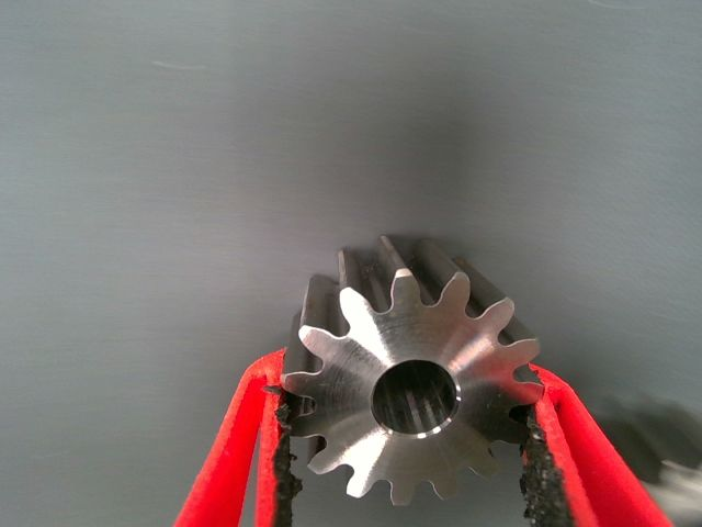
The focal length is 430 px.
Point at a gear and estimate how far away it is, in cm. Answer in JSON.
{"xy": [415, 390], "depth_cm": 8.5}
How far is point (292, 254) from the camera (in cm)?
10.7
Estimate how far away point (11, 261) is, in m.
0.109
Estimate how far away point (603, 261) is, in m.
0.107
